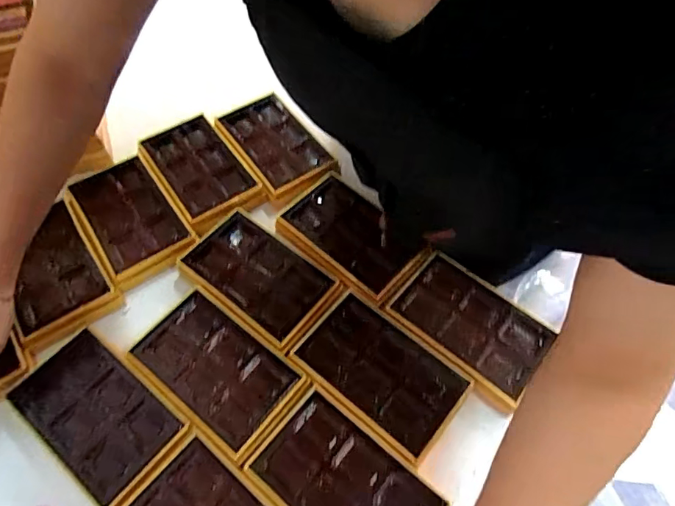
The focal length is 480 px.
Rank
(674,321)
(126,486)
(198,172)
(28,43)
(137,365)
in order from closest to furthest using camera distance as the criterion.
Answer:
(674,321) → (28,43) → (126,486) → (137,365) → (198,172)

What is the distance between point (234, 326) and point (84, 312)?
0.167 m

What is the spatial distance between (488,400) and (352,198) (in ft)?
0.926

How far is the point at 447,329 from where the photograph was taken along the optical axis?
0.525 m

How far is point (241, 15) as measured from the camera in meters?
0.678

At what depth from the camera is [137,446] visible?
1.485 feet

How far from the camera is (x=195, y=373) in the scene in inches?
19.22

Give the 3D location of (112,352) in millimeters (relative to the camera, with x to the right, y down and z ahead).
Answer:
(-237, 105, 509)

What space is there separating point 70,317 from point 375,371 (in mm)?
335

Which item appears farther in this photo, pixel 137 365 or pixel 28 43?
pixel 137 365

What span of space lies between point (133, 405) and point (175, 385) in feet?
0.146

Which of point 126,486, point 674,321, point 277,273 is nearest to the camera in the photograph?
point 674,321

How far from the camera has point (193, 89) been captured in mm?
669

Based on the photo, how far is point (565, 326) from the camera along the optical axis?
344mm

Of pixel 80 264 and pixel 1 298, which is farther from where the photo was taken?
pixel 80 264

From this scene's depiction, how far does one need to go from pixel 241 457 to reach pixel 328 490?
8.5cm

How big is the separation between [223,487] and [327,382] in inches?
5.29

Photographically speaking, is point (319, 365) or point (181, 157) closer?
point (319, 365)

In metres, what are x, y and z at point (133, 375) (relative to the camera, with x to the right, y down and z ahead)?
(-0.209, 0.125, 0.494)

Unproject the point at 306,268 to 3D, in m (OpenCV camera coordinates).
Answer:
(-0.035, 0.018, 0.556)

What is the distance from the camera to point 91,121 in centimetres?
44.5

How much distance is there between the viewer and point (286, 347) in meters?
0.505

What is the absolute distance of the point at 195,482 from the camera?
43.8cm
